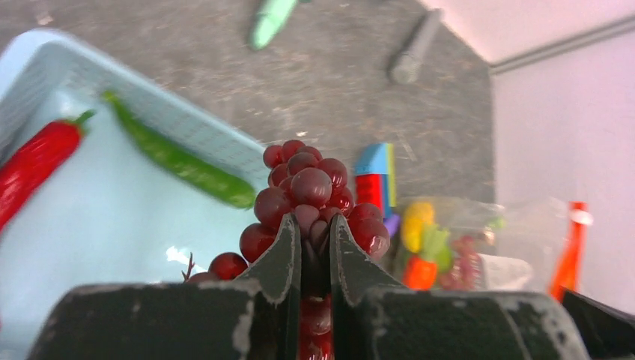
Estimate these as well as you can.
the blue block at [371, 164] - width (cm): 4.2
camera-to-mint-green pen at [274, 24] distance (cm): 38.1
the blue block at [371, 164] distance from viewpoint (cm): 46.1
